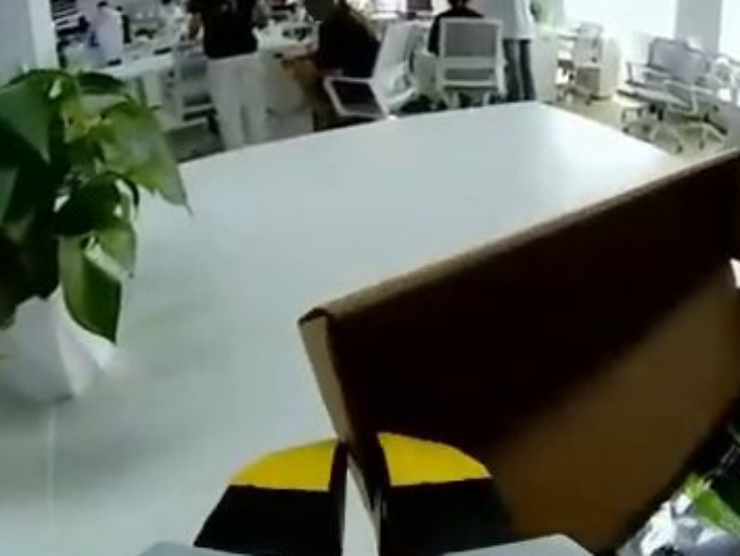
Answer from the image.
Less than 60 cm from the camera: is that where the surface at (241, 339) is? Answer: yes
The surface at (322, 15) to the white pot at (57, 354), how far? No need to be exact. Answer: The distance from the surface at (322, 15) to the white pot at (57, 354) is 268 cm.
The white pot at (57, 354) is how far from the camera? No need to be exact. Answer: The z-distance from the camera to the white pot at (57, 354) is 32 cm.
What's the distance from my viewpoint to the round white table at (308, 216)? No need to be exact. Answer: Measured from the camera, the round white table at (308, 216) is 62 cm away.
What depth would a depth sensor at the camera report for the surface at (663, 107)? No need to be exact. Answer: In camera coordinates, the surface at (663, 107) has a depth of 313 cm.
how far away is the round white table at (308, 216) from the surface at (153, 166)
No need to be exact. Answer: The segment joining the surface at (153, 166) and the round white table at (308, 216) has a length of 28 cm.
